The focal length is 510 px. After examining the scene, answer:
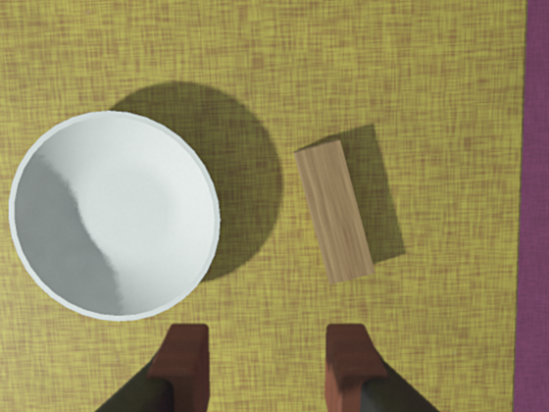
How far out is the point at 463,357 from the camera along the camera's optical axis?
319mm

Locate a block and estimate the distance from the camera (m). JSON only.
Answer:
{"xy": [334, 211], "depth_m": 0.290}

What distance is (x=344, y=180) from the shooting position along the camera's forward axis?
0.942 feet

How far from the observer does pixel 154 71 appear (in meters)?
0.296

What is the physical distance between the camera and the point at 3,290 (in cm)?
32.1

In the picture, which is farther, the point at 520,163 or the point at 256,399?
the point at 256,399

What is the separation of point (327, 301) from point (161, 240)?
0.108m

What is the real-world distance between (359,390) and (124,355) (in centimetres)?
25.8

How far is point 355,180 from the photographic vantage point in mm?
303

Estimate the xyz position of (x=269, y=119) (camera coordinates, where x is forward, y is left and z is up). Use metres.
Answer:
(0.299, 0.003, 0.051)

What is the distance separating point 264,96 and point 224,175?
0.169 feet

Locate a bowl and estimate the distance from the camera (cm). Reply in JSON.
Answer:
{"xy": [114, 216], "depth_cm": 30.7}

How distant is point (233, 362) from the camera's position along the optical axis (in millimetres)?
324

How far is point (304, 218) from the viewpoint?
30.8 cm

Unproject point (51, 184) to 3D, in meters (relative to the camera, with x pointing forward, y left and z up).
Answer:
(0.296, 0.129, 0.012)

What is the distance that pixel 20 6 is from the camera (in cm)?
29.2

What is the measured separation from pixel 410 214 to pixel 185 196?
13.3 cm
